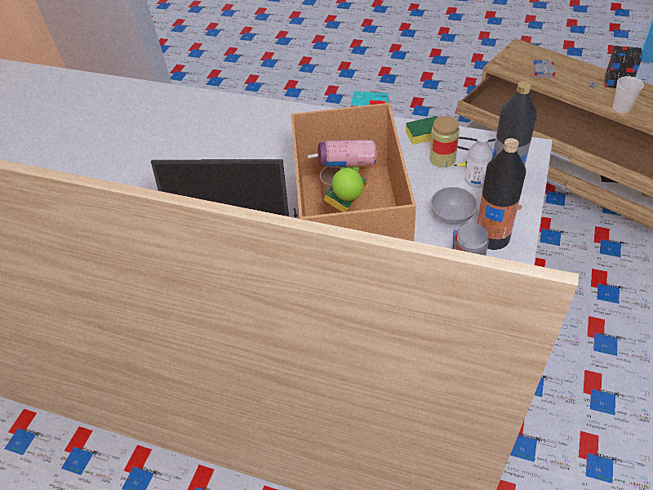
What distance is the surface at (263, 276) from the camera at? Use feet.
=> 3.5 feet
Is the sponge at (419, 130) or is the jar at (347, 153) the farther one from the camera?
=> The sponge
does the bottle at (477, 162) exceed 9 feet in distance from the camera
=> No
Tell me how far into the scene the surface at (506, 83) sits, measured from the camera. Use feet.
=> 8.4 feet
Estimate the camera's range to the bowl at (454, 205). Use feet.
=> 5.4 feet
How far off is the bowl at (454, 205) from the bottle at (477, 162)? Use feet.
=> 0.4 feet
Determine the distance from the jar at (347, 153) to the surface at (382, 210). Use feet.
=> 0.8 feet
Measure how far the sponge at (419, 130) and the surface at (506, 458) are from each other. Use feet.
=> 3.1 feet
